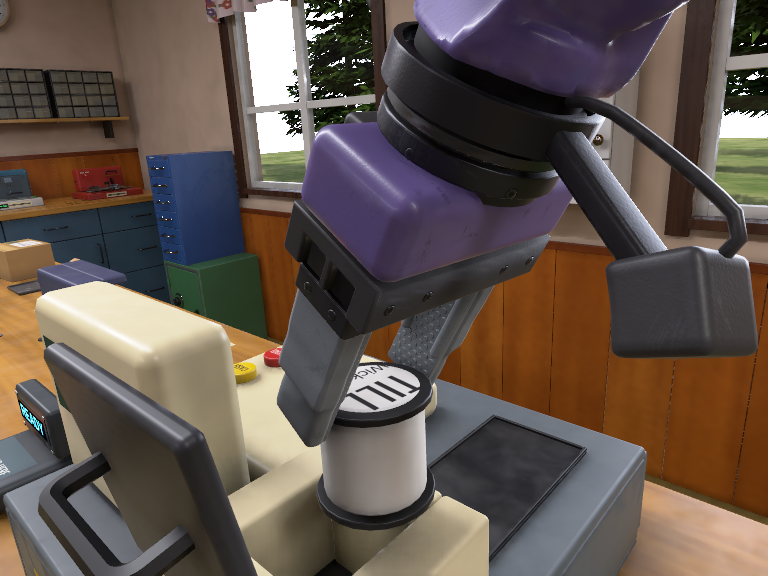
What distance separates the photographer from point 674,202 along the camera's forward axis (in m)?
1.683

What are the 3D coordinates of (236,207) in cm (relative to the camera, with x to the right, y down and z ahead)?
(-90.2, -49.2, 330.0)

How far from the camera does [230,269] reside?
3.183 metres

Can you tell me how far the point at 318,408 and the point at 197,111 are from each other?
3588 millimetres

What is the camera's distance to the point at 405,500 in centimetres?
25.1

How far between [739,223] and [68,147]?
438.6 centimetres

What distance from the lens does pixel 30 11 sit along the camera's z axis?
3.462 m

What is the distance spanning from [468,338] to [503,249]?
221.6 centimetres

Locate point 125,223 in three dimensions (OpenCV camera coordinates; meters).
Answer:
(-1.690, -0.422, 3.527)

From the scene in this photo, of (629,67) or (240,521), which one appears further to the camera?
(240,521)

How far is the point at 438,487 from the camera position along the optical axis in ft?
1.363

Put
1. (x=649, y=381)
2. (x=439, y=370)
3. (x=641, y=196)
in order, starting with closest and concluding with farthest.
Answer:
1. (x=439, y=370)
2. (x=641, y=196)
3. (x=649, y=381)

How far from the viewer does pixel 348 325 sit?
0.589 ft

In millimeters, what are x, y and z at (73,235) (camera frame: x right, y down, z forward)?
(-1904, -322, 3309)

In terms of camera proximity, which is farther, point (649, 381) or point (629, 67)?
point (649, 381)

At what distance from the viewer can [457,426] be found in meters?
0.503

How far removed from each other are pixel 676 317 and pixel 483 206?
0.066m

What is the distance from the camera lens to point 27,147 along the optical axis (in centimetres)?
356.7

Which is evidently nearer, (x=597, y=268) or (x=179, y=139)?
(x=597, y=268)

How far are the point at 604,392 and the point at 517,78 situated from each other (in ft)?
6.810

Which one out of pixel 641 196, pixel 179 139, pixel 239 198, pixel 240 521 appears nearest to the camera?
pixel 240 521

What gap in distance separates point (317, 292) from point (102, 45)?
445.2 cm

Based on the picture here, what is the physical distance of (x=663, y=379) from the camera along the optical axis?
1.849 metres
